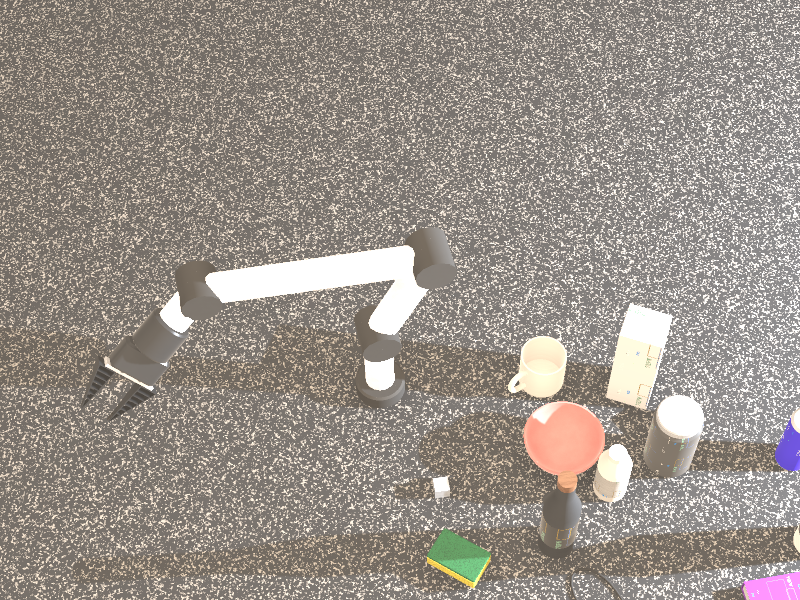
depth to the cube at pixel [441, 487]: 7.6 ft
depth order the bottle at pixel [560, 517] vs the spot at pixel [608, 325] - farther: The spot at pixel [608, 325]
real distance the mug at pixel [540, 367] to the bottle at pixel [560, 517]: 1.3 ft
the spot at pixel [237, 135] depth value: 9.1 ft
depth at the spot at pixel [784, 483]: 7.6 ft
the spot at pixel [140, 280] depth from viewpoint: 8.5 ft
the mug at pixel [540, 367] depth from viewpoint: 8.1 ft
